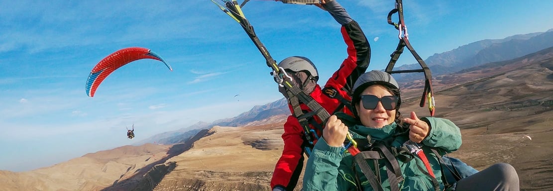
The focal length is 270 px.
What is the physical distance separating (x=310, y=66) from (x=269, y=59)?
3.65 ft

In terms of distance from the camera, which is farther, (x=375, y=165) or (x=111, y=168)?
(x=111, y=168)

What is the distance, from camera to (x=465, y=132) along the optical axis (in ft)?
44.9

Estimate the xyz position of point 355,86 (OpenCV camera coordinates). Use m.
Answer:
(0.71, -0.08, 2.49)

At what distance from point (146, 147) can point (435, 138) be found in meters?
84.0

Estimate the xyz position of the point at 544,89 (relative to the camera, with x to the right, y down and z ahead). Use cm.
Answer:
(2202, -47, 2250)

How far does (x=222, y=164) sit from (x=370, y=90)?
14.5 m

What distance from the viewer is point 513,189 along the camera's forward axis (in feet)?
5.20

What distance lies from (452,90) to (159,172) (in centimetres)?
3598

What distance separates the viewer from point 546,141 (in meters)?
7.17

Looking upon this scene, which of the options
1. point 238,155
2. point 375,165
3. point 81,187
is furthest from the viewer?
point 81,187

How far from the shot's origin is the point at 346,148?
2.03 metres

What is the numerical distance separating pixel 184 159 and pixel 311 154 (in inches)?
699

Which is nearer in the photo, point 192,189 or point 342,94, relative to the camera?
point 342,94

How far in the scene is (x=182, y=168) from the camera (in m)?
15.4

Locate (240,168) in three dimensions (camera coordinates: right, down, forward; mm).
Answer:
(-1807, 3626, 13633)

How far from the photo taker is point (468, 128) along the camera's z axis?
14.8 metres

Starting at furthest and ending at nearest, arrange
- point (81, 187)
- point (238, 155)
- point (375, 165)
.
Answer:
1. point (81, 187)
2. point (238, 155)
3. point (375, 165)

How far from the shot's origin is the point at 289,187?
9.24 feet

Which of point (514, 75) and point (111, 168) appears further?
point (111, 168)

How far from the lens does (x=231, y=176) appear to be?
11594 millimetres

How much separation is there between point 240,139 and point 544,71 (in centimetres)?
3494

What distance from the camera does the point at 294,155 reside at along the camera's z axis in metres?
2.99
